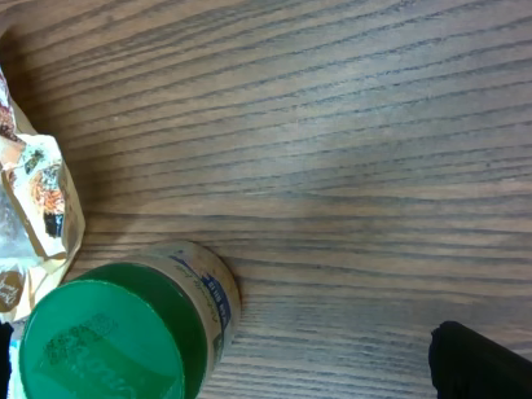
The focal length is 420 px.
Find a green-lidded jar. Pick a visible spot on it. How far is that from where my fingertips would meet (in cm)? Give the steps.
Where the fingertips would meet: at (229, 341), depth ≈ 9.5 cm
Green-lidded jar: at (128, 330), depth ≈ 14.3 cm
Forward = object depth − fingertip depth = 14.3 − 9.5 = 4.8 cm
Right of the fingertips ≈ -3.5 cm
Down from the fingertips ≈ 1.4 cm
Straight-line distance = √(forward² + right² + down²) = √(4.8² + (-3.5)² + 1.4²) = 6.1 cm
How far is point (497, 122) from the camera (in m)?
0.185
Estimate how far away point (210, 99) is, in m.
0.218
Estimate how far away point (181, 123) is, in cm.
22.2
